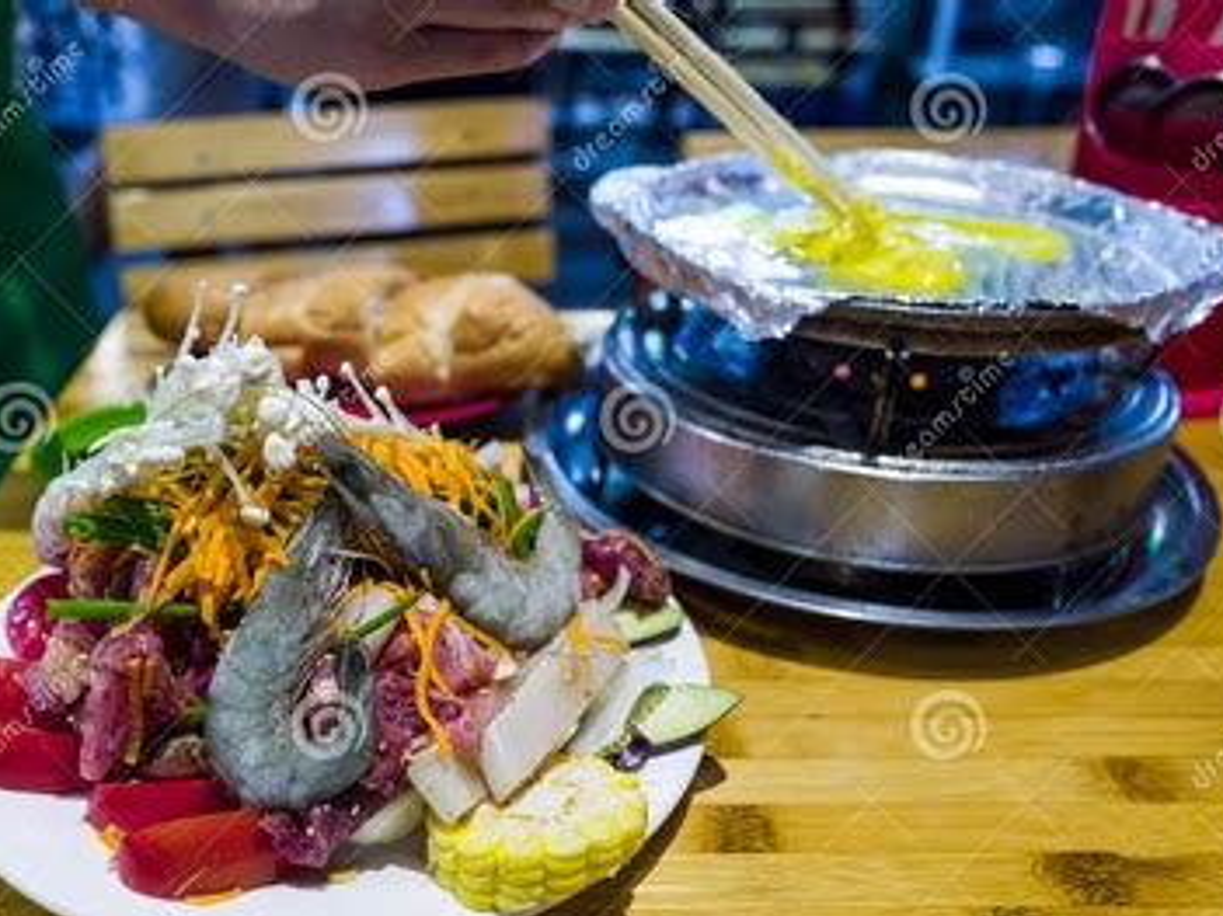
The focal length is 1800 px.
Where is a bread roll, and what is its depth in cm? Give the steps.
Pixel: (391, 329)
Endpoints: (148, 304), (573, 350)
Apparent size = sqrt((573 - 148)**2 + (350 - 304)**2) = 427 px
Actual size ~ 20.7 cm
Distance = focal length * actual size / apparent size = 1800 * 20.7 / 427 = 87.3 cm
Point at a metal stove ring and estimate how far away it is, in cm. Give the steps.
Pixel: (893, 489)
Endpoints: (608, 454), (1144, 503)
Apparent size = sqrt((1144 - 608)**2 + (503 - 454)**2) = 538 px
Actual size ~ 20.8 cm
Distance = focal length * actual size / apparent size = 1800 * 20.8 / 538 = 69.6 cm
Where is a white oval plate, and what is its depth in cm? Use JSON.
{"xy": [263, 914], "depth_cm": 55.6}
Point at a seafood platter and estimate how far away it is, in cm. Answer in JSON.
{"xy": [311, 680], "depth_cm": 57.9}
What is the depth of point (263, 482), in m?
0.614
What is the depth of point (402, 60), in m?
0.703
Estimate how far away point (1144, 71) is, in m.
0.842
